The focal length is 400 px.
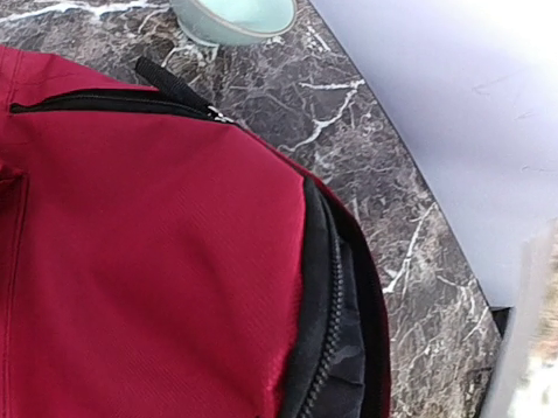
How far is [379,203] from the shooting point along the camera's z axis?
40.6 cm

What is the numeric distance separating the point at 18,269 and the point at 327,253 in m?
0.17

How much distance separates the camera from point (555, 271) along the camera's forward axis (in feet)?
0.37

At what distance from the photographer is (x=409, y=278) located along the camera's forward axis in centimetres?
39.6

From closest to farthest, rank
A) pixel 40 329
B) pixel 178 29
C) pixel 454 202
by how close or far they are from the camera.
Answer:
pixel 40 329, pixel 178 29, pixel 454 202

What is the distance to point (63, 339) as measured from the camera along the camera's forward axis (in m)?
0.16

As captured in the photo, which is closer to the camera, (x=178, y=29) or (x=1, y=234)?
(x=1, y=234)

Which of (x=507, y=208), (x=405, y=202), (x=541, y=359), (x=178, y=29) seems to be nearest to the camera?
(x=541, y=359)

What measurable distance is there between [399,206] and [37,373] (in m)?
0.38

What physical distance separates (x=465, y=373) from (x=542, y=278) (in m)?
0.37

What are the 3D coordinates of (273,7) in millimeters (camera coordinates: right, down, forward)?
(-4, -177, 323)

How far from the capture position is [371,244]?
37.8cm

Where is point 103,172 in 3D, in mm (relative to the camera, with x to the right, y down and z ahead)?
(-79, -17, 167)

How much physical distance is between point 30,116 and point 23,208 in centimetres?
5.1

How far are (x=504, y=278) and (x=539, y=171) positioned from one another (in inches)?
7.07

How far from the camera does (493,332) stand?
18.97 inches

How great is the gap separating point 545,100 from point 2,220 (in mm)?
540

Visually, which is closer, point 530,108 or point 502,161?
point 530,108

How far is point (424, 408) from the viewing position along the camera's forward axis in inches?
13.88

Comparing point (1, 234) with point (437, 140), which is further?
point (437, 140)

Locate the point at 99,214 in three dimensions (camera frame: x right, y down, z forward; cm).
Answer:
(-8.0, 0.2, 16.8)

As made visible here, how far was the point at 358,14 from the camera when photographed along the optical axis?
0.50m

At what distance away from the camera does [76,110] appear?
182 millimetres
